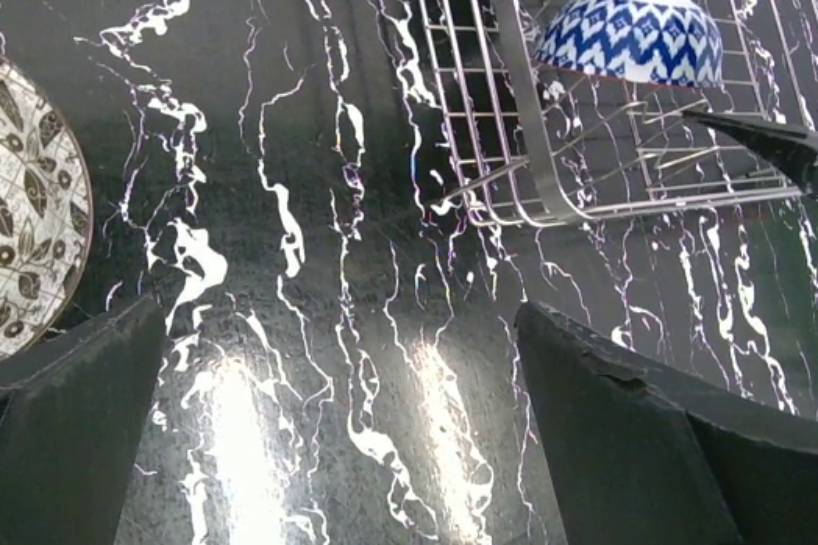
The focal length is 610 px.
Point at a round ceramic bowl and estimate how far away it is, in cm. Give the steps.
Position in the image: (637, 28)
Opposite edges: (553, 21), (721, 36)
Size in the image = √((721 − 553)² + (36 − 21)²) = 169 px
Real size ≈ 9.6 cm
Depth = focal length × real size / size in the image = 610 × 9.6 / 169 = 34.7 cm
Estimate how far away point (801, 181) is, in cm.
27.8
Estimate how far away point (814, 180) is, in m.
0.268
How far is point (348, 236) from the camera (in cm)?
35.8
